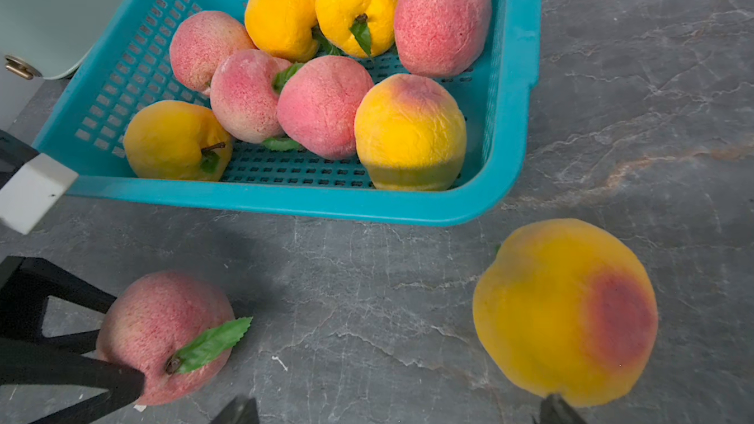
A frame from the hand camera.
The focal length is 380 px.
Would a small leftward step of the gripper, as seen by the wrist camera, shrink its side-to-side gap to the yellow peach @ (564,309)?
No.

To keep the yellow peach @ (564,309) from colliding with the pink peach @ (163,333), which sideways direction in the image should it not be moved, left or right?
Left.

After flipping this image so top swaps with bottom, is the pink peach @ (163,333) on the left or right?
Left.

